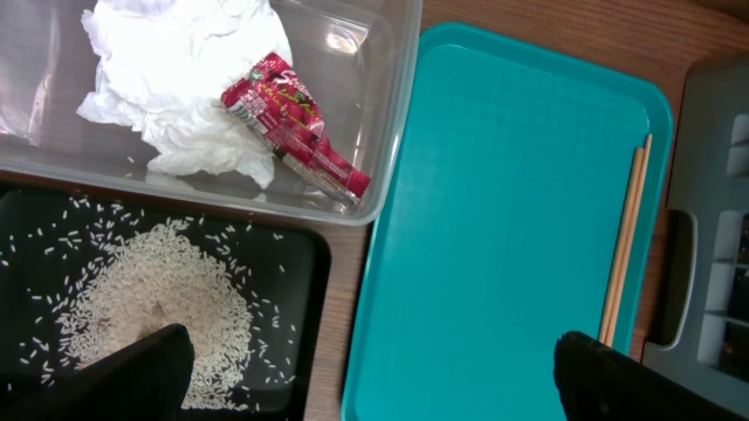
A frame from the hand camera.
Tell me which way, left or right, the TCP should go for the black tray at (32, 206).

left

What's the approach distance from the fingertips to the black tray?

197mm

